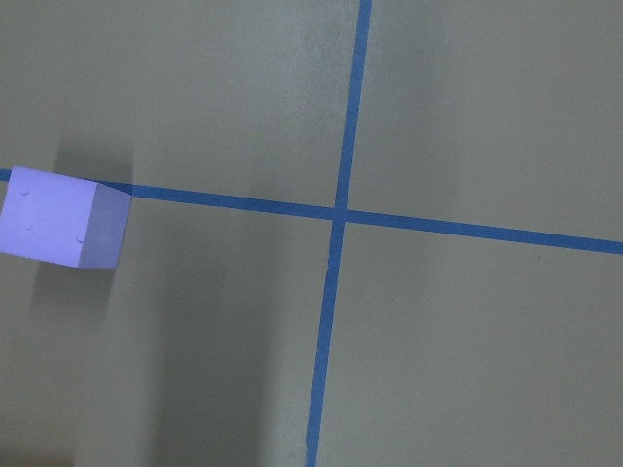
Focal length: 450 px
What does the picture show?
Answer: A purple block sits at the left on a grey surface marked with two crossing blue lines.
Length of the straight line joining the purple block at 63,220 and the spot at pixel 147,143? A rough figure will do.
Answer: around 0.10 m
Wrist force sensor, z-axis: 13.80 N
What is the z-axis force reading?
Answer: The z-axis force reading is 13.80 N.
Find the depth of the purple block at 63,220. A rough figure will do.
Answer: around 0.31 m
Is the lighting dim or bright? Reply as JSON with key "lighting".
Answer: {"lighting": "dim"}
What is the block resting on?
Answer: The block is resting on a flat grey surface, over one of the blue lines.
